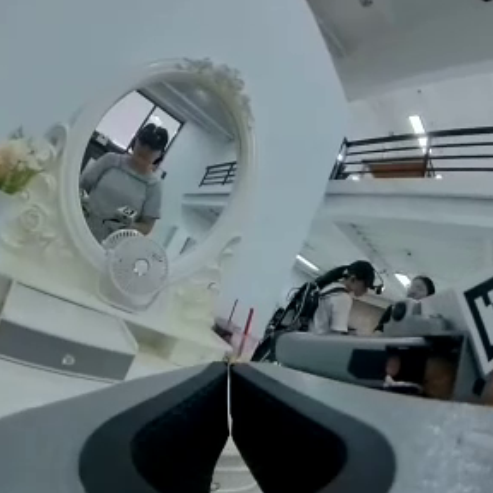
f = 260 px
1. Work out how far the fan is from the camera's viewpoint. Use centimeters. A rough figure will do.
59 centimeters
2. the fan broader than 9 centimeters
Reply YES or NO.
YES
